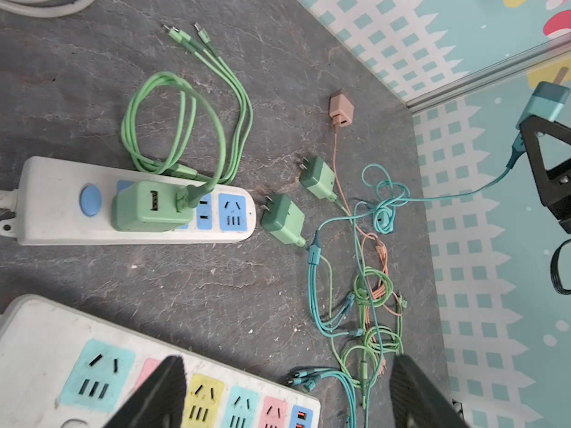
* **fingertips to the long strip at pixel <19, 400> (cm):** left by 15, down by 8, forward by 5
